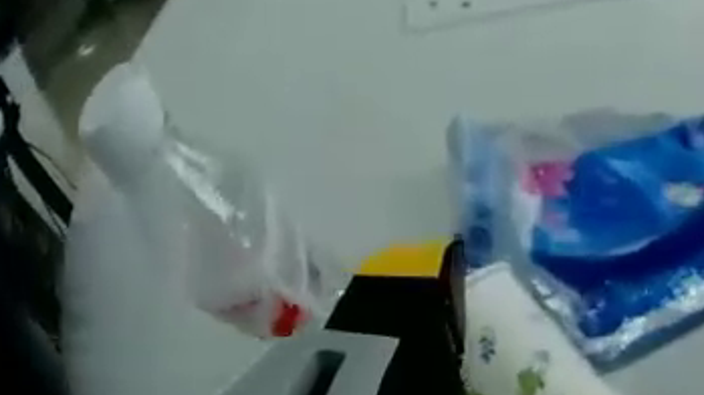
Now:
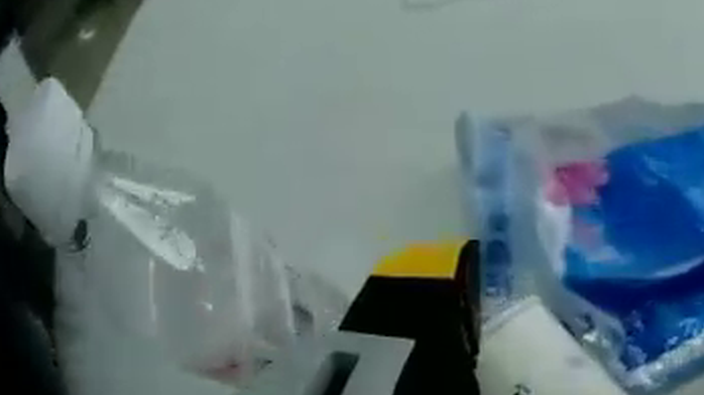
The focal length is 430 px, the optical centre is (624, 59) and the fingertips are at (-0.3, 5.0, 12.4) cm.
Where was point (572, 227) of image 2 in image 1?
[541, 212]
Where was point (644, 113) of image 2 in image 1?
[615, 123]
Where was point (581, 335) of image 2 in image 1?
[543, 299]
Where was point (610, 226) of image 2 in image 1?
[575, 214]
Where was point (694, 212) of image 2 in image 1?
[648, 203]
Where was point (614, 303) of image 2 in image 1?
[575, 279]
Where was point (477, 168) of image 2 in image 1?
[466, 164]
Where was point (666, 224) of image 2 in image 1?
[623, 213]
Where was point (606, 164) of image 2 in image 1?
[573, 164]
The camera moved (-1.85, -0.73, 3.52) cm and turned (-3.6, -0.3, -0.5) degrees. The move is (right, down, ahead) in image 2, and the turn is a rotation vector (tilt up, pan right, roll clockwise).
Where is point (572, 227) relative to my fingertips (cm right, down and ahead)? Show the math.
In image 1: (541, 212)
Lens distortion: small
Corrected for the turn = (541, 212) rotated by (3.6, 0.3, 0.5) degrees = (544, 181)
Parallax in y = 181 − 227 = -46 px
Pixels from centre = 181 − 59 = 122 px
Depth = (focal length × move down − pixels from centre × move ahead) ÷ parallax = (430 × (-0.73) − 122 × 3.52) ÷ (-46) = (-313.9 − 429.44) ÷ (-46) = -743.34 ÷ (-46) = 16.2 cm
Right of the camera ≈ -2.1 cm
Down from the camera ≈ 6.7 cm
From the fingertips = (right, down, depth) − fingertips = (-2.1, 6.7, 16.2) − (-0.3, 5.0, 12.4) = (-1.8, 1.7, 3.8) cm
Would the fingertips close on that exact spot? no
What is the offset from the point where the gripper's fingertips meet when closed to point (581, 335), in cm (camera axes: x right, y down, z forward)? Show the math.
In image 1: (543, 299)
Lens distortion: too large to triangulate
Depth ≈ 13.7 cm
Right of the camera ≈ -1.6 cm
Down from the camera ≈ 10.4 cm
From the fingertips = (right, down, depth) − fingertips = (-1.6, 10.4, 13.7) − (-0.3, 5.0, 12.4) = (-1.3, 5.4, 1.3) cm
Would the fingertips close on that exact spot? no
